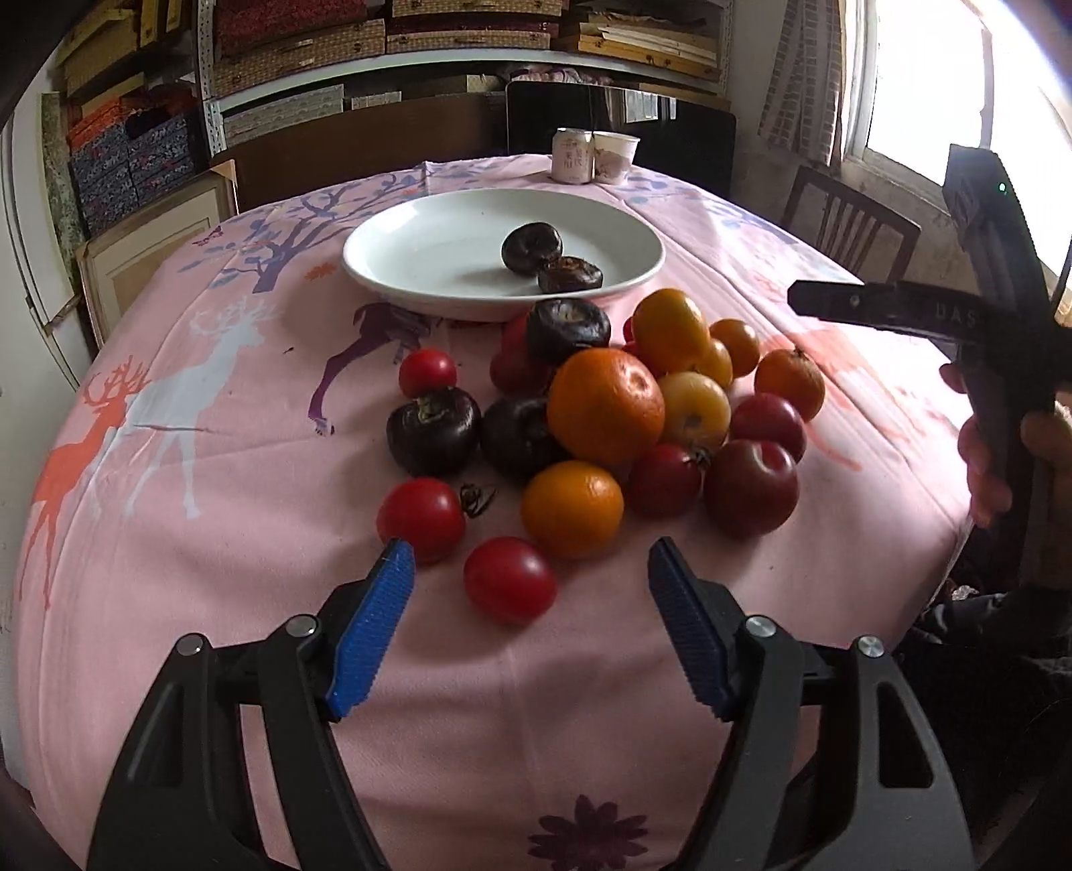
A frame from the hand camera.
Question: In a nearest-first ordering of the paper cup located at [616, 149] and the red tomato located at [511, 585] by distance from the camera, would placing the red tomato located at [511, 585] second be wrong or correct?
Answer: wrong

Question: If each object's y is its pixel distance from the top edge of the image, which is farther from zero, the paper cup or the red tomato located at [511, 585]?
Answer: the red tomato

